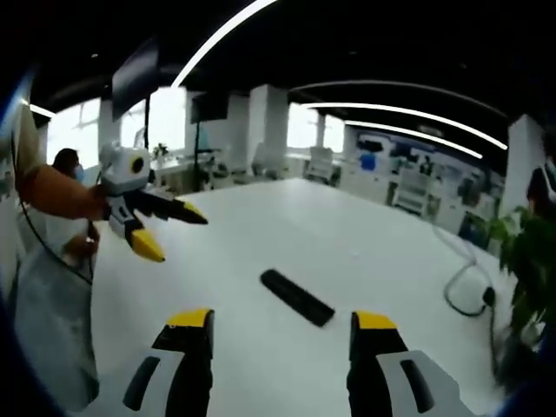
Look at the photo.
What depth does the camera see the spot at pixel (309, 226) at? (in meters) Leave out the unit.
0.565
Say the depth of the spot at pixel (246, 286). (in meters) Leave out the unit.
0.316
How far back from the spot at pixel (341, 214) is the spot at pixel (265, 85) along the optical axis? (in meters) Leave out the unit.
2.506
Looking at this photo, is the spot at pixel (322, 133) farther from the camera than the spot at pixel (221, 314)?
yes
What's the spatial distance between the spot at pixel (322, 133) and the spot at pixel (341, 214)? (in meters) Leave out the unit.
4.611
